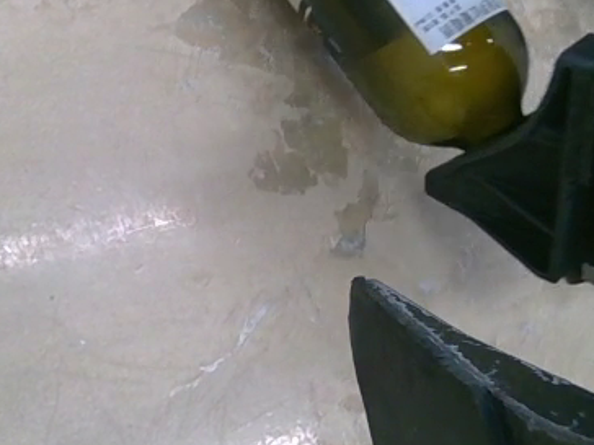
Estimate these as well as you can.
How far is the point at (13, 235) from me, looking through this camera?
284 millimeters
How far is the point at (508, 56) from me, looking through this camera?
316 millimeters
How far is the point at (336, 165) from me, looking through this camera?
375 millimeters
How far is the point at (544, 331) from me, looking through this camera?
420 millimeters
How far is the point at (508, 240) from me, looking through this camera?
323 millimeters
